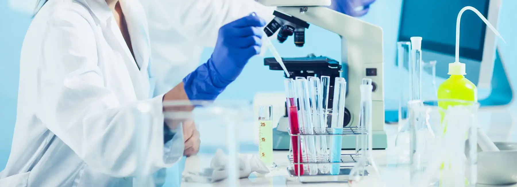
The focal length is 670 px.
The lab glassware at 412,96 is at a depth of 43.3 inches.
In reality, the test tube with red liquid at 294,124 is 0.6 inches wide.
Along its longest axis, the test tube with red liquid at 294,124 measures 5.8 inches.
A ruler laid along the wash bottle at 457,76 would read about 10.4 inches.
The true length of the lab glassware at 412,96, not its pixel size, is 8.0 inches.
